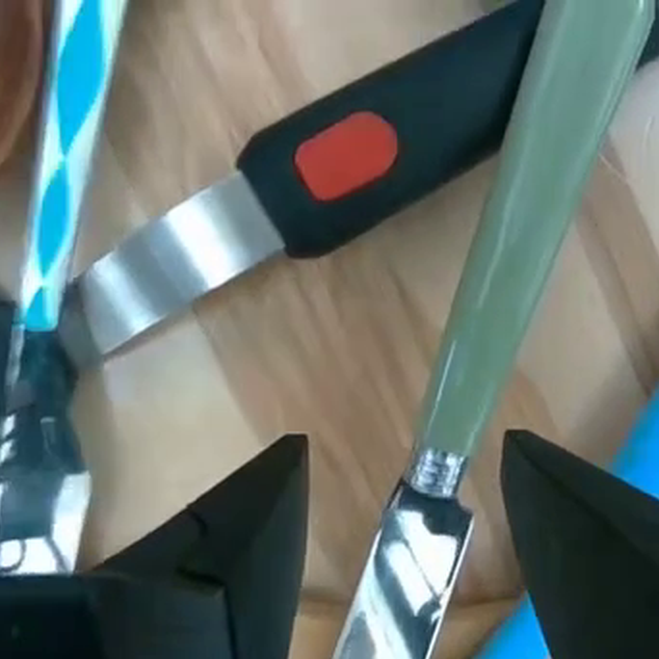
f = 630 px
<question>How far must the jaws travel forward to reach the level of the red button at pixel (351, 155)?
A) 9mm
B) 16mm
C) 27mm</question>
<answer>C) 27mm</answer>
<question>How far must you still advance to be level with the green-handled utensil at pixel (534, 212)? Roughly is fine.</question>
<answer>27mm.</answer>
<question>Left/right offset of the red button at pixel (351, 155) with respect to the end effector? Roughly is fine.</question>
<answer>Left by 11mm.</answer>
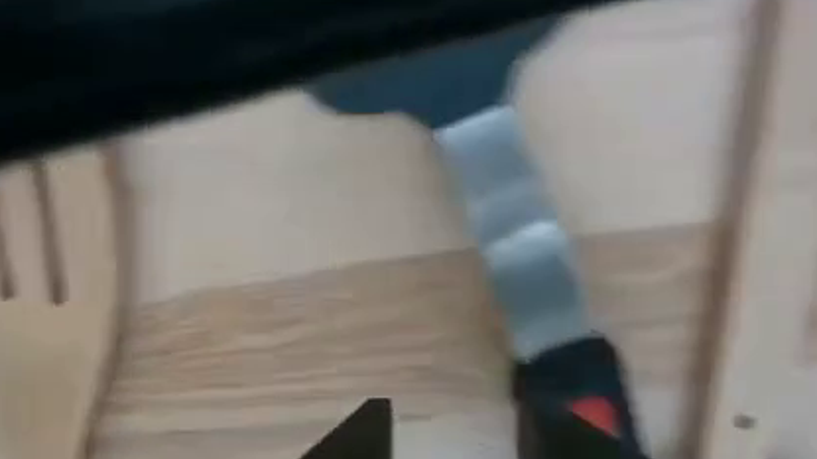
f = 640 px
<question>How far must the jaws travel forward to reach the level of the grey-headed turner at pixel (502, 231)?
A) 19mm
B) 5mm
C) 10mm
D) 38mm</question>
<answer>D) 38mm</answer>
<question>Left/right offset of the grey-headed turner at pixel (502, 231) with respect to the end effector? Roughly is fine.</question>
<answer>Right by 11mm.</answer>
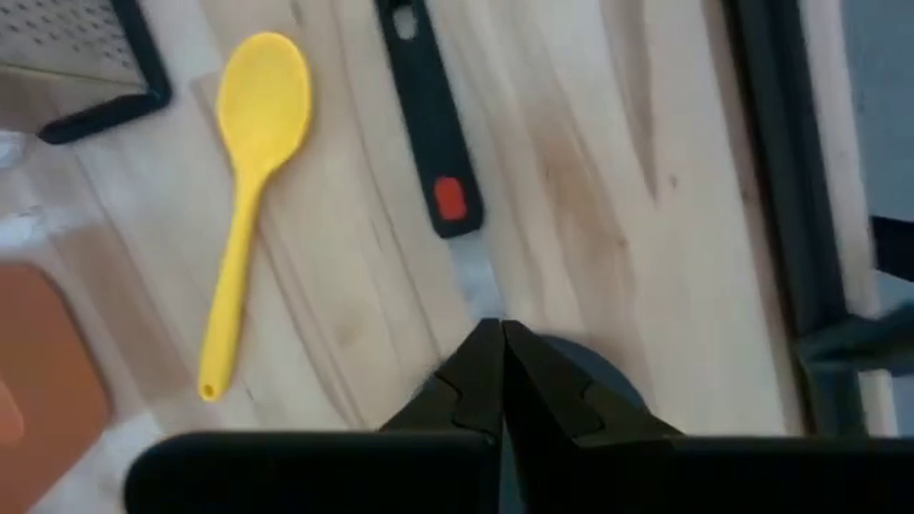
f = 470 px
<question>How far must the jaws travel forward to reach the level of the yellow spoon at pixel (253, 183)?
A) 234mm
B) 760mm
C) 422mm
D) 130mm</question>
<answer>D) 130mm</answer>
<question>Left/right offset of the yellow spoon at pixel (253, 183) with respect to the end effector?
A) right by 111mm
B) left by 111mm</question>
<answer>B) left by 111mm</answer>
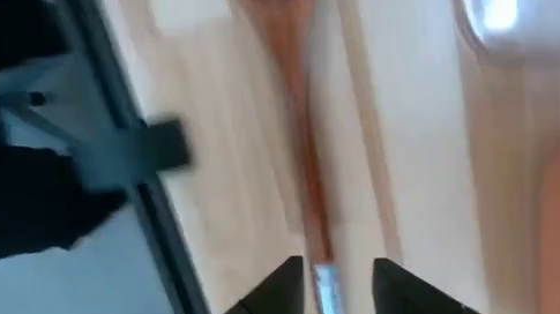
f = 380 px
<question>How far must the jaws travel forward to reach the level of the wooden spoon at pixel (307, 172)?
A) 73mm
B) 21mm
C) 32mm
D) 48mm</question>
<answer>A) 73mm</answer>
<question>Left/right offset of the wooden spoon at pixel (307, 172) with respect to the end effector? Roughly is fine.</question>
<answer>Left by 9mm.</answer>
